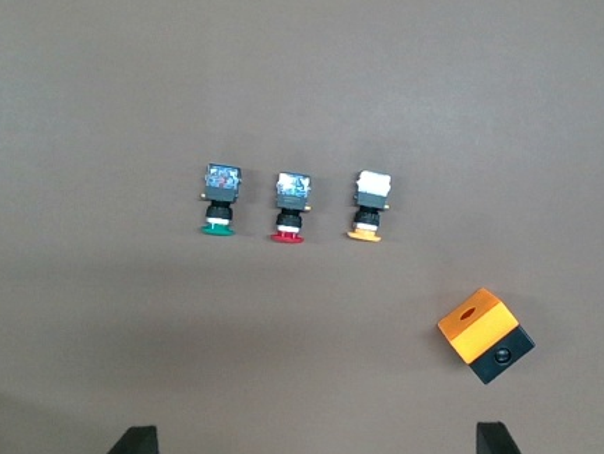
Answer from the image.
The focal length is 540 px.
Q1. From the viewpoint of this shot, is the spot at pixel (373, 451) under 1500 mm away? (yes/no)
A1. Yes.

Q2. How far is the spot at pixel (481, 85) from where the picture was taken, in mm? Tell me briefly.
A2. The distance from the camera to the spot at pixel (481, 85) is 608 mm.

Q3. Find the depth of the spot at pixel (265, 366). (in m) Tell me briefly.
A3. Seen from the camera, the spot at pixel (265, 366) lies at a depth of 0.659 m.

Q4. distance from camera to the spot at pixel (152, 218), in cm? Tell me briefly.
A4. The distance between the lens and the spot at pixel (152, 218) is 64.6 cm.

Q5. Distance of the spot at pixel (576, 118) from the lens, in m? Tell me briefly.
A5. Along the camera's viewing axis, the spot at pixel (576, 118) is 0.606 m out.

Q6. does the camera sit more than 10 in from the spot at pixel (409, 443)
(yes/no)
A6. Yes.

